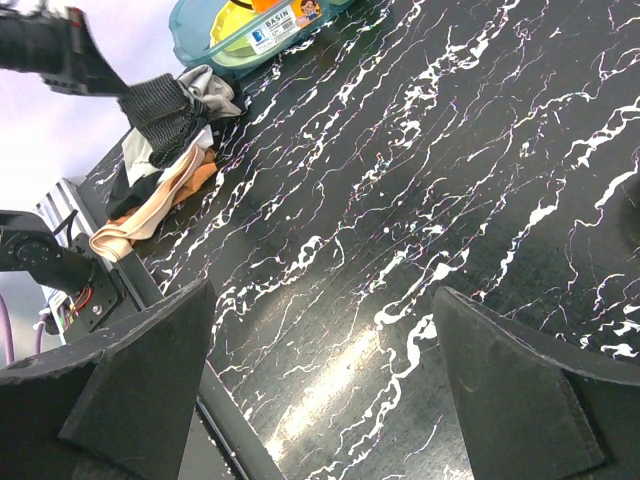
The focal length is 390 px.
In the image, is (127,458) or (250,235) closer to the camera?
(127,458)

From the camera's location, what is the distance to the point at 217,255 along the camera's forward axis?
0.535 metres

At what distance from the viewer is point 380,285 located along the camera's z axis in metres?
0.418

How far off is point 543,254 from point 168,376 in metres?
0.356

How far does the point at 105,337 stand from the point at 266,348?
14.34 inches

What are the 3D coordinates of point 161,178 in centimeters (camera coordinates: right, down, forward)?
(-24.5, -9.9, 58.9)

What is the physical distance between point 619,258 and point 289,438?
34.7 cm

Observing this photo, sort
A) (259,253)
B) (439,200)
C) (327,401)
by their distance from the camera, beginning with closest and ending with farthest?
(327,401) → (439,200) → (259,253)

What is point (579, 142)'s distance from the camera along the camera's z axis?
1.290 ft

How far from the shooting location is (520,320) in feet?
1.142

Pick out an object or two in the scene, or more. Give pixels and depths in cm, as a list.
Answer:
- teal basin [193,37]: 73.3 cm
- striped underwear [164,107]: 55.4 cm
- black marbled counter [419,151]: 46.9 cm

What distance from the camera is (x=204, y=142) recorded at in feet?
1.948

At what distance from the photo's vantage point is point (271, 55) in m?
0.663

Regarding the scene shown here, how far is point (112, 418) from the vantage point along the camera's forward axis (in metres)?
0.081

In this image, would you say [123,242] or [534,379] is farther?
[123,242]

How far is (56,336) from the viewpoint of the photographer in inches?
24.02

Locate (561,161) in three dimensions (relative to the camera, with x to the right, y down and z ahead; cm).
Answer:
(24.0, -8.4, 39.2)

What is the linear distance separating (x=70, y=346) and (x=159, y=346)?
0.021 meters
